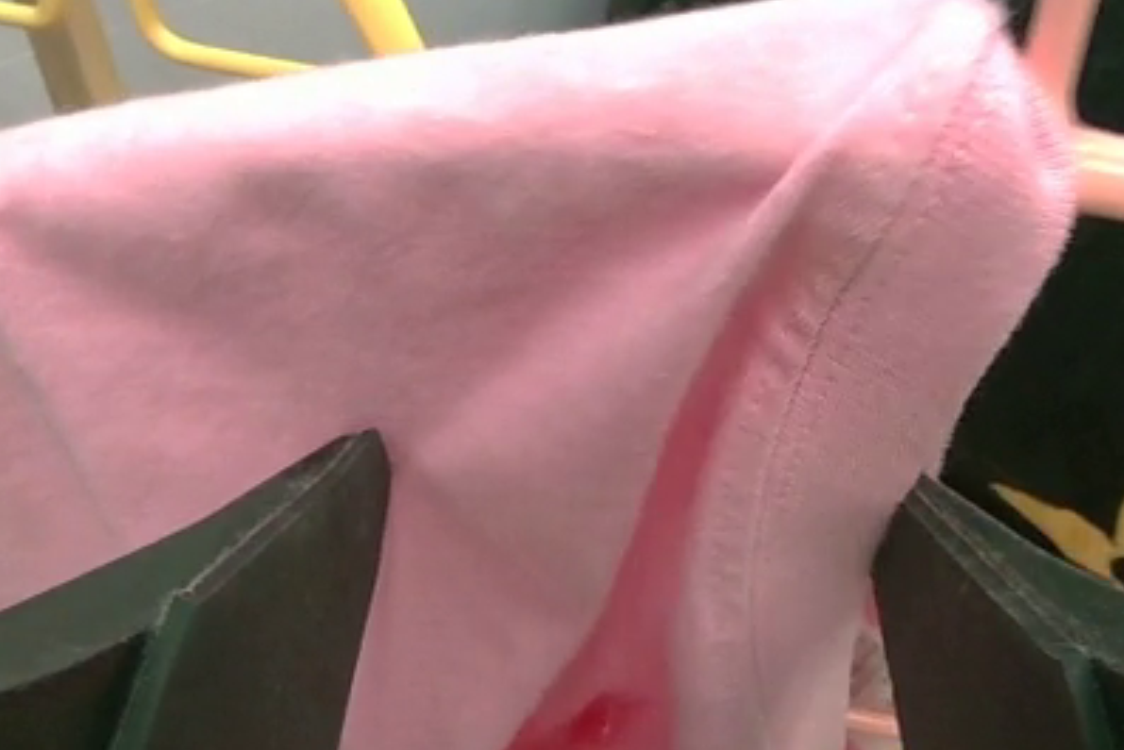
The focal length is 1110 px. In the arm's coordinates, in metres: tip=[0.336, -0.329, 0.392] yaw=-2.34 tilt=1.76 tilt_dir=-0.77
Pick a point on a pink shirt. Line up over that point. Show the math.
Pink shirt: pixel (663, 290)
Where the gripper would land: (623, 478)
Offset right in the picture ≈ 0.005 m
Offset up in the picture ≈ -0.009 m, ignoring height (the point only appears above the landing spot because of the viewpoint)
Picture right, in the arm's axes = (cos(yaw), sin(yaw)) = (cos(-2.34), sin(-2.34)) = (-0.696, -0.718)
Picture up, in the arm's axes = (-sin(yaw), cos(yaw)) = (0.718, -0.696)
Move = offset right × picture right + offset up × picture up = 0.005 × (-0.696, -0.718) + (-0.009) × (0.718, -0.696) = (-0.010, 0.003) m
Target = tip + move = (0.336, -0.329) + (-0.010, 0.003) = (0.326, -0.326) m
Length of the move = √((-0.010)² + 0.003²) = 0.010 m
Lined up before the move (within 0.02 m)? 0.010 < 0.02, so yes
